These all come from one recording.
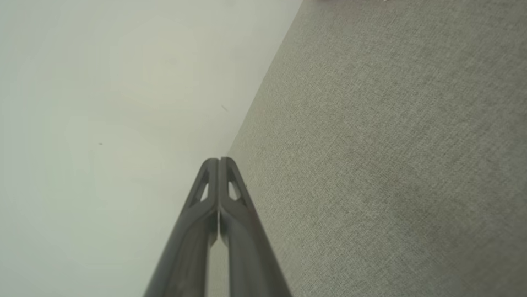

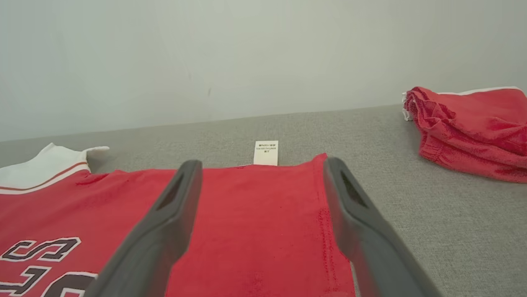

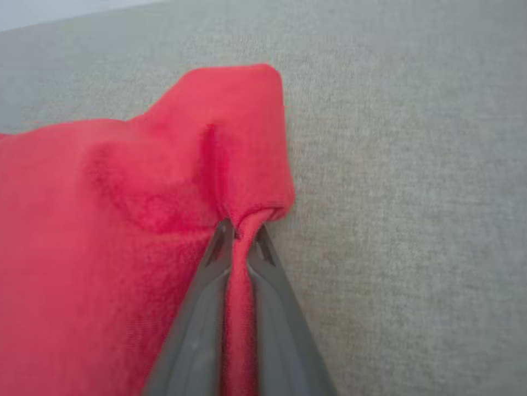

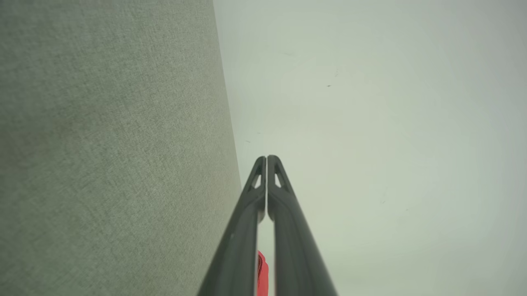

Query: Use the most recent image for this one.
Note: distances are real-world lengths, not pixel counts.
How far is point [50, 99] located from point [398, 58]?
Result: Measured point to point, point [50, 99] and point [398, 58] are 21.5 in apart.
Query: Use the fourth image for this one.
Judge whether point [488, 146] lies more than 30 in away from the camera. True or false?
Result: False.
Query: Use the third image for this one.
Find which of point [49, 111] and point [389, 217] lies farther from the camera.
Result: Of the pair point [49, 111] and point [389, 217], the one farther out is point [49, 111].
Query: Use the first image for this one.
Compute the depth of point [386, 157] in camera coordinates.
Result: Point [386, 157] has a depth from the camera of 7.3 in.
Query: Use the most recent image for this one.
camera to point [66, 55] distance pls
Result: Point [66, 55] is at a depth of 4.6 in.
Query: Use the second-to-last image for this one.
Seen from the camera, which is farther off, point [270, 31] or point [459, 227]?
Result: Comparing point [459, 227] and point [270, 31], the more distant object is point [270, 31].
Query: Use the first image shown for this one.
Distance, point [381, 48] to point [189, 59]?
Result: Measured point to point, point [381, 48] and point [189, 59] are 17.1 in apart.
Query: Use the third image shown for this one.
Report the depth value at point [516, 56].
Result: The range from the camera to point [516, 56] is 6.1 in.
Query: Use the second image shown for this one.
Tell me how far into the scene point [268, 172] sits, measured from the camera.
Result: From the look of it, point [268, 172] is 12.7 in from the camera.
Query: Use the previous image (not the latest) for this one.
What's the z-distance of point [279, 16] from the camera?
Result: The camera sees point [279, 16] at a depth of 8.7 in.
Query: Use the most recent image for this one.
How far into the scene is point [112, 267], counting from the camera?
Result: Measured from the camera, point [112, 267] is 6.0 in away.
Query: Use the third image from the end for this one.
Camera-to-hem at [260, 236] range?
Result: From the lens, the hem at [260, 236] is about 9.7 in away.
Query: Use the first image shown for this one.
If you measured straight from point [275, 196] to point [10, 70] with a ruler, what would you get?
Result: A string stretched from point [275, 196] to point [10, 70] would measure 21.6 in.
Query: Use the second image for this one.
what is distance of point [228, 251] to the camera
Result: Point [228, 251] sits 9.4 in from the camera.
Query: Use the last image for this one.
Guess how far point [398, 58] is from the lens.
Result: From where the picture was taken, point [398, 58] is about 16.6 in away.
